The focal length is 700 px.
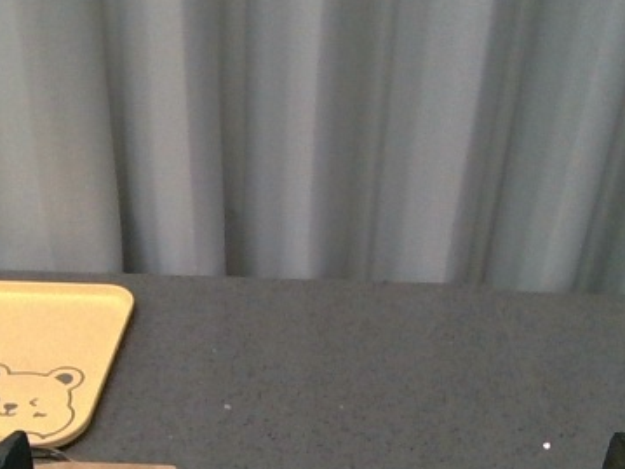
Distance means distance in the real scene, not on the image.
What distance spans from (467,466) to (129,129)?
17.42 inches

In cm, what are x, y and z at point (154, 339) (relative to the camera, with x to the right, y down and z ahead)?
(-14.4, 9.5, 61.7)

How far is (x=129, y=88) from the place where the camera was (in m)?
0.666

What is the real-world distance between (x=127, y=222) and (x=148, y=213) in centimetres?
3.3

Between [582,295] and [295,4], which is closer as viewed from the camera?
[295,4]

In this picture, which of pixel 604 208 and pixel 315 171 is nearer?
pixel 315 171

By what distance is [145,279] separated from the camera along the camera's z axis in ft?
2.356

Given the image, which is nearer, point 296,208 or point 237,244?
point 296,208

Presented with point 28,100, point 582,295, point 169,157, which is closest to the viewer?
point 28,100

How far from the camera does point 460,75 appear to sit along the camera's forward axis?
2.141 ft

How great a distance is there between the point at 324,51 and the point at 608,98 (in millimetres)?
258

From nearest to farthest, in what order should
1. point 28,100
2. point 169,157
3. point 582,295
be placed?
point 28,100, point 169,157, point 582,295

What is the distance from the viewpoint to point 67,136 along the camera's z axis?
2.140 ft

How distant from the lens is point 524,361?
24.18 inches

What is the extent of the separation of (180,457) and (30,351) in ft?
0.628

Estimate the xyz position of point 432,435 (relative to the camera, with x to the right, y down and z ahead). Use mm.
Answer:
(89, 150, 517)

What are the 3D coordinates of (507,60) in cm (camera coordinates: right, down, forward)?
(17.7, -15.8, 66.9)

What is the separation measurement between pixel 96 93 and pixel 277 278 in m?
0.266

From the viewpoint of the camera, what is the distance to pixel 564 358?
62.3 cm

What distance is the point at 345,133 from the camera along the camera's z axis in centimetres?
69.6

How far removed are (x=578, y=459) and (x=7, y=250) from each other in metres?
0.577

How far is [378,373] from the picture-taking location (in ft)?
1.922

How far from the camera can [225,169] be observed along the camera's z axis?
71.2cm
